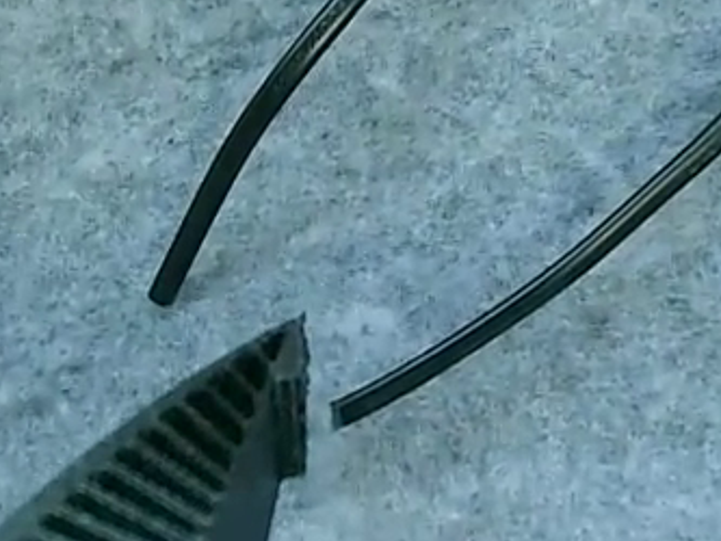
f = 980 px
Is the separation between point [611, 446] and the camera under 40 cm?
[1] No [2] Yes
[2] Yes
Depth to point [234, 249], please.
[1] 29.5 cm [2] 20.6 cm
[2] 20.6 cm
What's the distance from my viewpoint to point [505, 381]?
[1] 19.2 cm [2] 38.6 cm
[1] 19.2 cm
